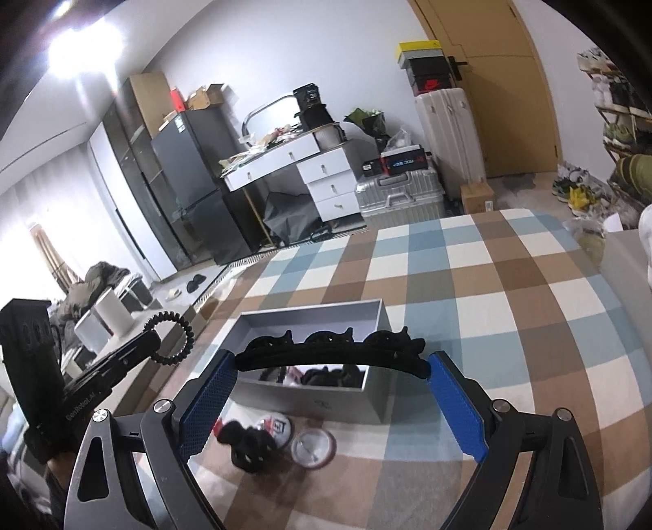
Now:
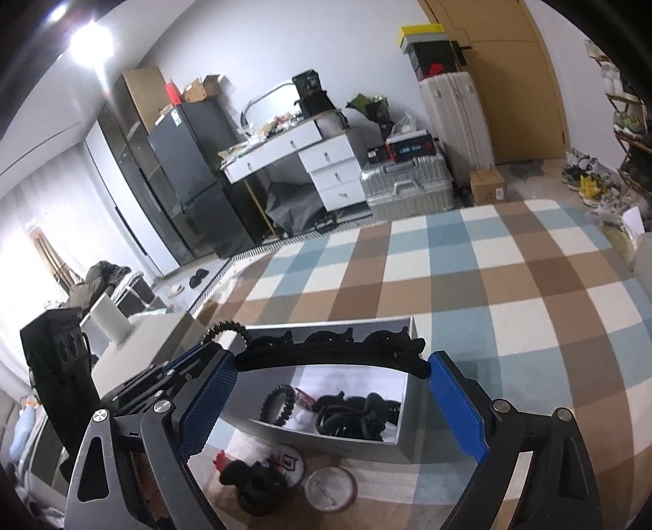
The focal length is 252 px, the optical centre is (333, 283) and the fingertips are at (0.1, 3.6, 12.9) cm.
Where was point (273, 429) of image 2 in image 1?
[265, 387]
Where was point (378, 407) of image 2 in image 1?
[353, 372]
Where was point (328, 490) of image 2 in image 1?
[311, 448]
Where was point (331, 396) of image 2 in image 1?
[316, 369]
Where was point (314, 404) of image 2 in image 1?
[302, 377]
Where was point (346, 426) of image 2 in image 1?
[325, 384]
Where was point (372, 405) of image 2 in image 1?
[348, 370]
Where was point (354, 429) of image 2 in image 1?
[331, 384]
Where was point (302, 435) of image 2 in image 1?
[289, 389]
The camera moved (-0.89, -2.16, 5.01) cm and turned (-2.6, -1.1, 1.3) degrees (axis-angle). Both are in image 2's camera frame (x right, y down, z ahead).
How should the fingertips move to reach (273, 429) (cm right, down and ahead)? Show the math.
Same point in image 1: (265, 387)
Lens distortion: too large to triangulate
Estimated depth ~ 15.1 cm
Right of the camera ~ -4.2 cm
Down from the camera ~ 10.2 cm
From the fingertips = (right, down, depth) - fingertips = (-4.2, 10.2, 15.1) - (0.1, 3.6, 12.9) = (-4.3, 6.6, 2.2) cm
Would closing now pinch that exact spot? no
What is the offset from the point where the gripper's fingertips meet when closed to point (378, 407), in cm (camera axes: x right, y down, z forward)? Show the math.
Same point in image 1: (353, 372)
Lens distortion: too large to triangulate
Estimated depth ~ 16.1 cm
Right of the camera ~ 3.2 cm
Down from the camera ~ 8.8 cm
From the fingertips = (right, down, depth) - fingertips = (3.2, 8.8, 16.1) - (0.1, 3.6, 12.9) = (3.1, 5.2, 3.2) cm
Would closing now pinch that exact spot? no
